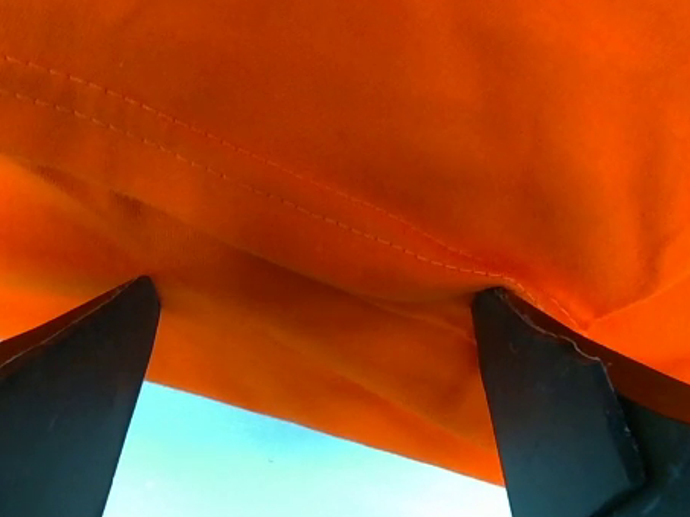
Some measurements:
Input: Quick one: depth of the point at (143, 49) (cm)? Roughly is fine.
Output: Approx. 11 cm.
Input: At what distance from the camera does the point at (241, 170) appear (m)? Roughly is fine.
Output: Approx. 0.12 m.
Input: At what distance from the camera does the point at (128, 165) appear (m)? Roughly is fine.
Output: Approx. 0.12 m.
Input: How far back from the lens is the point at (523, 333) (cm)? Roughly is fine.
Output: Approx. 12 cm.
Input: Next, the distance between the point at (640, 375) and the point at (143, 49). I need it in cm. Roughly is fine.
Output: Approx. 10 cm.
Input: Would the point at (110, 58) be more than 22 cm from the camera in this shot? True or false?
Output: False.
